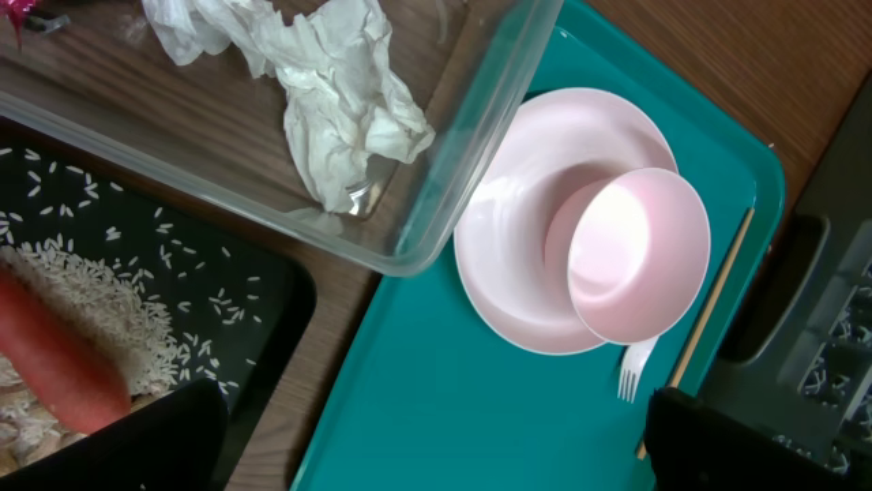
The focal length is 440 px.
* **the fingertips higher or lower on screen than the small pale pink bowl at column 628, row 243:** lower
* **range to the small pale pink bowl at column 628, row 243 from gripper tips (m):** 0.293
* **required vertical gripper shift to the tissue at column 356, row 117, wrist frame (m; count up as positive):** +0.026
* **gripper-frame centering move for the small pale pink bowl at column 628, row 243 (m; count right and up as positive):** +0.149, -0.077
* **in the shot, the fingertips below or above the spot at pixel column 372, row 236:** below
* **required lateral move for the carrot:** left
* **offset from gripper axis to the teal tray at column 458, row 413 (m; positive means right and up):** +0.016, -0.183
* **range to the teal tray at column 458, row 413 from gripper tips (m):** 0.250
